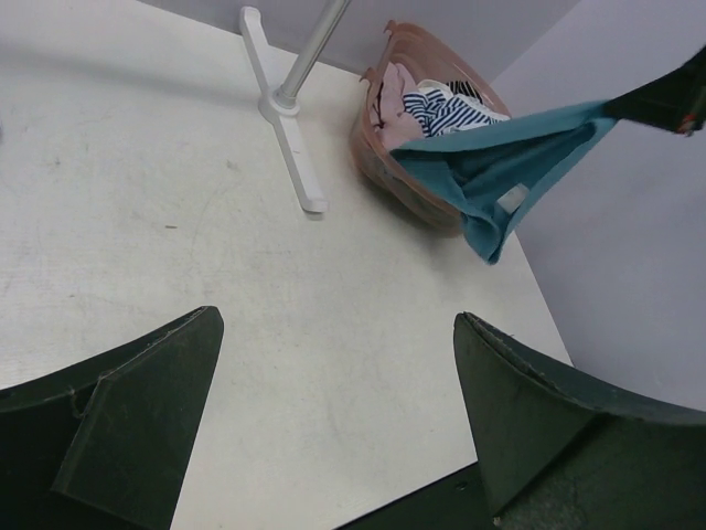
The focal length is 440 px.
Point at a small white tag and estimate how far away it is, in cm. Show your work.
Position in the image: (511, 201)
Opposite edges: (503, 208), (525, 187)
Span in the image = √((525 − 503)² + (208 − 187)²) = 30 px
Actual span ≈ 4.1 cm
Depth = focal length × actual span ÷ span in the image = 440 × 4.1 ÷ 30 = 60.1 cm
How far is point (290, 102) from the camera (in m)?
0.629
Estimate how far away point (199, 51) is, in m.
0.615
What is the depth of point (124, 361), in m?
0.095
